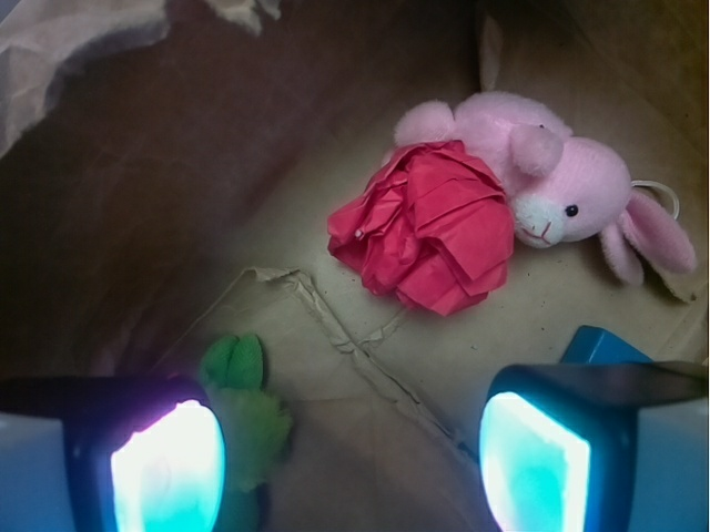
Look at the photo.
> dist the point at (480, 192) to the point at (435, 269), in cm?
2.7
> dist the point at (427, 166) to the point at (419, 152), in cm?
0.8
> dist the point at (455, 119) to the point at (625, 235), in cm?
6.9
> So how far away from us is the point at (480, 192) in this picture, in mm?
106
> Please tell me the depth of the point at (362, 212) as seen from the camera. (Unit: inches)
4.8
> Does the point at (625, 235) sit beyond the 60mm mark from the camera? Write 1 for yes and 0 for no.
1
